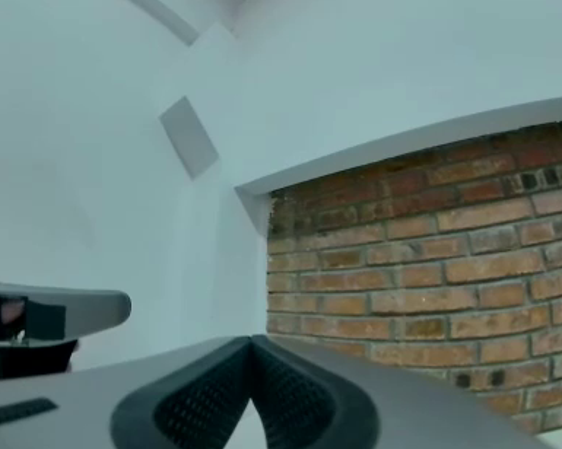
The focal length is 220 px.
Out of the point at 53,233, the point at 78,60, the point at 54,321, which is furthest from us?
the point at 78,60

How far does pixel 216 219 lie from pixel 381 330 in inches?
19.52

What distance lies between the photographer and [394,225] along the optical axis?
1.744ft

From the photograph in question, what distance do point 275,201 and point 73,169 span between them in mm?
596

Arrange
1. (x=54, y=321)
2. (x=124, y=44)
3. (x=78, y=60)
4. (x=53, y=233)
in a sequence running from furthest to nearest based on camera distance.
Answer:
(x=124, y=44) > (x=78, y=60) > (x=53, y=233) > (x=54, y=321)

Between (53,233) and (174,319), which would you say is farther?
(174,319)

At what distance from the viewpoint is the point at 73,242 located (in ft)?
1.192

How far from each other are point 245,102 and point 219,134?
0.584 feet

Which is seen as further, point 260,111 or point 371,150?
point 260,111

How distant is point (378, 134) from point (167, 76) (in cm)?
75.4

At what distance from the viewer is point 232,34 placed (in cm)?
82.3

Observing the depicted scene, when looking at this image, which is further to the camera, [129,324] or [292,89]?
[292,89]

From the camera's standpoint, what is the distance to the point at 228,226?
60.3 centimetres

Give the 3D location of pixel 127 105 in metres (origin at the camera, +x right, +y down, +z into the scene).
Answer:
(-0.453, -0.369, 0.524)

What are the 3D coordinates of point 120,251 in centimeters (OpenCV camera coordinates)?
(-39.5, 6.7, 45.7)

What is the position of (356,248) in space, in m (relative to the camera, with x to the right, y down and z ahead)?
(0.197, 0.062, 0.565)

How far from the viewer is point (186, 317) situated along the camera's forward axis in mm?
529

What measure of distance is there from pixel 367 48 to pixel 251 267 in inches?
27.99

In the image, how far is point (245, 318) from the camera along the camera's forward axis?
1.912 feet

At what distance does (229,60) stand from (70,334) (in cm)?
100.5

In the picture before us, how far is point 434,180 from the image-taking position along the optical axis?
505 millimetres

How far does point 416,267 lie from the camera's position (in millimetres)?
478

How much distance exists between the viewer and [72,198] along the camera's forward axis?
1.222 ft
